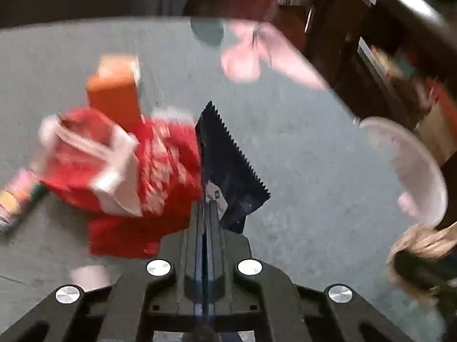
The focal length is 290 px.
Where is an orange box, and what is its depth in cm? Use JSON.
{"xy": [116, 88], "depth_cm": 19.0}
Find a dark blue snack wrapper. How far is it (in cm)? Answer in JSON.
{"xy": [230, 175], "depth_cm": 12.4}
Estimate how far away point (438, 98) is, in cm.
57.6
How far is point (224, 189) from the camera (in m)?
0.123
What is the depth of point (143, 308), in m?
0.062
